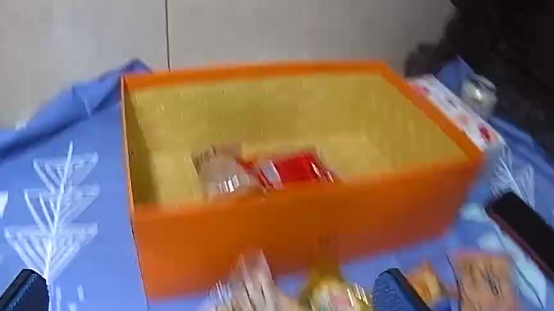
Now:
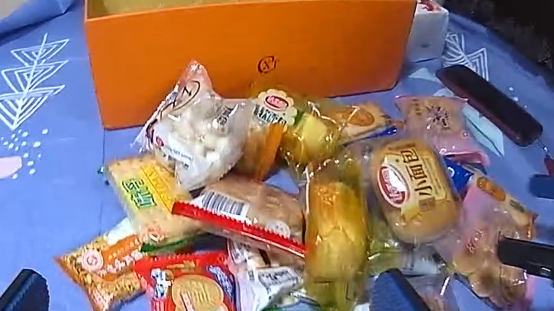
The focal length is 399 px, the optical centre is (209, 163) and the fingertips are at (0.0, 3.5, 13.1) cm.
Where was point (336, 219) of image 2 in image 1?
out of view
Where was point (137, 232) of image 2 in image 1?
out of view
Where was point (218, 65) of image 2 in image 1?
[276, 241]
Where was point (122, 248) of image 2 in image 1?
out of view
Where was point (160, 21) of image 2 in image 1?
[217, 216]
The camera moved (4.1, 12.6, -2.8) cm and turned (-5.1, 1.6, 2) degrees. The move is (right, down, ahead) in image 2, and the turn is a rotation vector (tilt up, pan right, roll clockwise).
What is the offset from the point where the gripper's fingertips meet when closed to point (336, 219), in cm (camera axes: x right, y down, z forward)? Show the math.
Same point in image 1: out of view, so can't triangulate
Estimated depth ≈ 22.2 cm
Right of the camera ≈ 7.4 cm
Down from the camera ≈ 3.3 cm
From the fingertips = (right, down, depth) - fingertips = (7.4, 3.3, 22.2) - (0.0, 3.5, 13.1) = (7.4, -0.2, 9.1) cm
Would the fingertips close on that exact spot? no
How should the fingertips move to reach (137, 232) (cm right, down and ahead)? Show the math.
Same point in image 1: out of view, so can't triangulate
Estimated depth ≈ 26.3 cm
Right of the camera ≈ -4.9 cm
Down from the camera ≈ 4.6 cm
From the fingertips = (right, down, depth) - fingertips = (-4.9, 4.6, 26.3) - (0.0, 3.5, 13.1) = (-4.9, 1.1, 13.2) cm
Would the fingertips close on that exact spot? no
